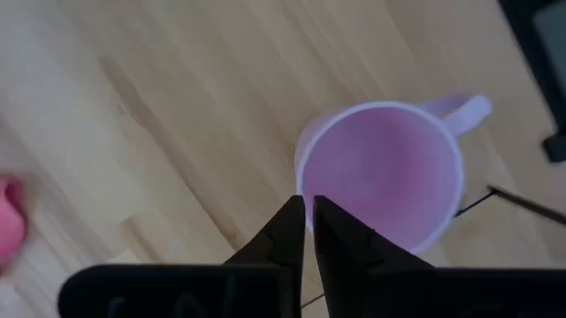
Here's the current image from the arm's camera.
1. distance from camera to point 316,164?
25.3 cm
2. Check whether the distance from the camera to point 13,65 is below 40 cm. Answer yes or no.
yes
3. Estimate the camera's range to point 485,188.
29.5 cm
4. So how far away from us is point 123,171 in this picture?
29.1 cm
5. How far is point 283,192 from where the picture was taken?
28.0 cm
6. At what distance from the camera does point 273,79 appear?
25.9 cm
